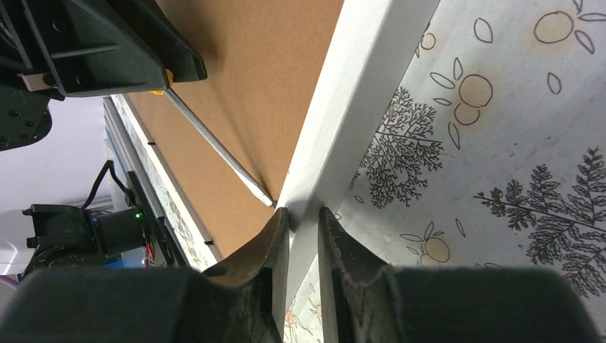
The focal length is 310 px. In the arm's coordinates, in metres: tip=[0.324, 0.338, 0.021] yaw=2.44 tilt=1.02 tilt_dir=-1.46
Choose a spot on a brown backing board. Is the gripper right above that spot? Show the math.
Brown backing board: at (259, 39)
Spot straight below the gripper: (331, 204)
Offset right in the picture ≈ -0.026 m
Offset up in the picture ≈ 0.080 m
Picture right, in the arm's axes = (cos(yaw), sin(yaw)) = (cos(2.44), sin(2.44)) = (-0.764, 0.645)
Picture up, in the arm's axes = (-sin(yaw), cos(yaw)) = (-0.645, -0.764)
Move = offset right * picture right + offset up * picture up = -0.026 * (-0.764, 0.645) + 0.080 * (-0.645, -0.764) = (-0.032, -0.078) m
New position = tip + move = (0.324, 0.338) + (-0.032, -0.078) = (0.292, 0.260) m
Length of the move = sqrt((-0.032)^2 + (-0.078)^2) = 0.084 m
Lined up (within 0.02 m)? 0.084 >= 0.02, so no
